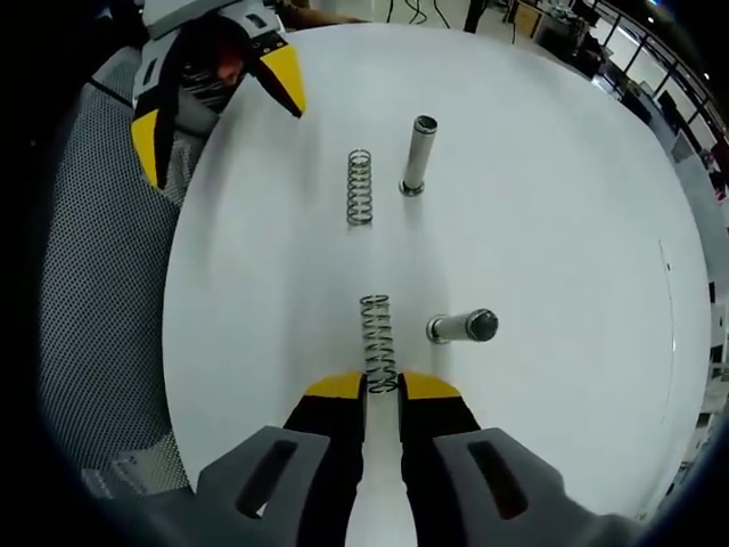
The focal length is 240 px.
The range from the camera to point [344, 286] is 0.14 metres.
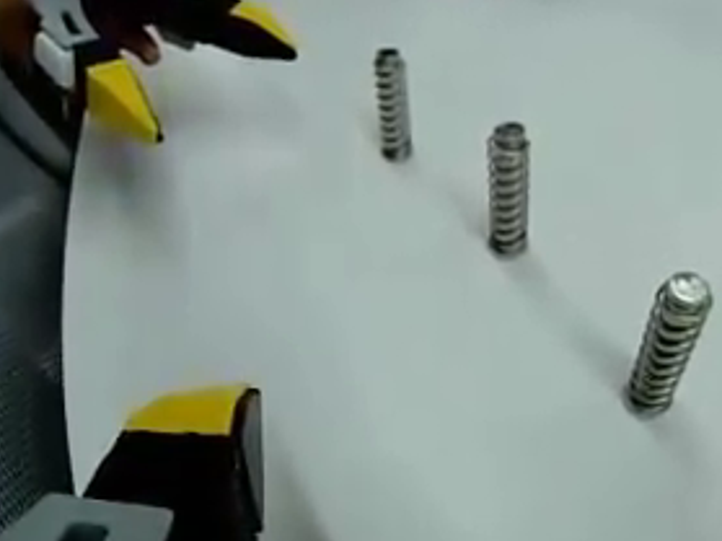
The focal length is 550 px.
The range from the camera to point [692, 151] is 0.26 metres.
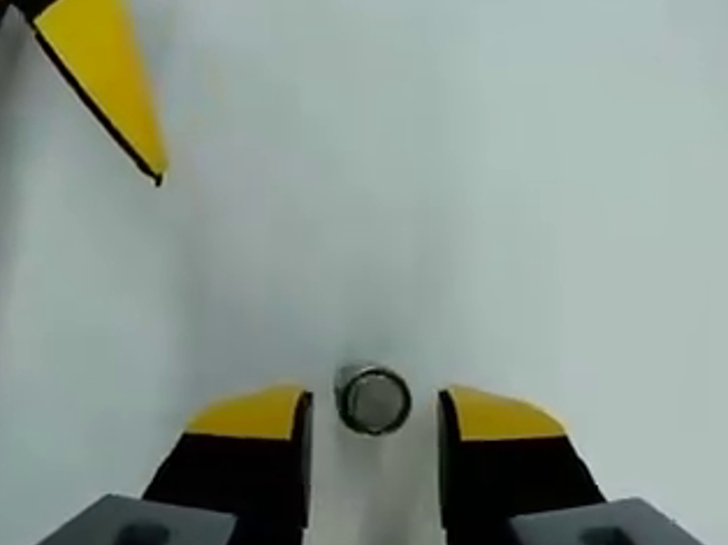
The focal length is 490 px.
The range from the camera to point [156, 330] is 0.15 metres.
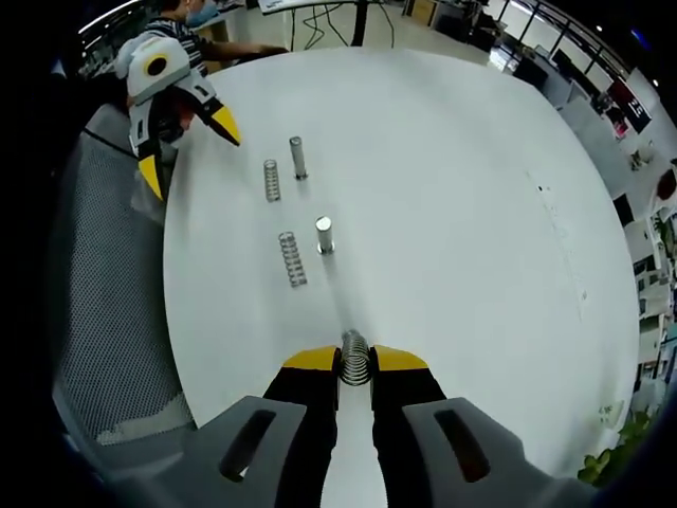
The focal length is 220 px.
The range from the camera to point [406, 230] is 0.23 metres.
